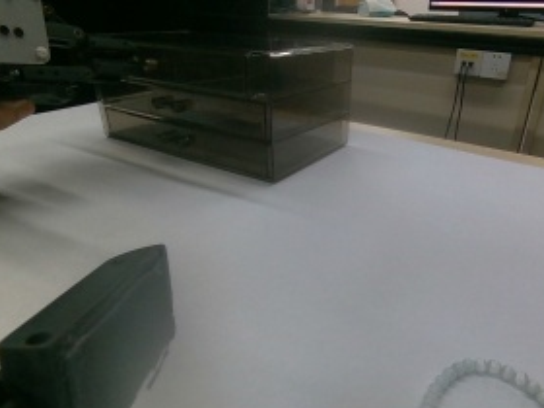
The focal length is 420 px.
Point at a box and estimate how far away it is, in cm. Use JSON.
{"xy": [236, 102], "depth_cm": 34.6}
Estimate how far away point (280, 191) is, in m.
0.35
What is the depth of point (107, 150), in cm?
42.5
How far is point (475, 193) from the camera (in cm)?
35.4
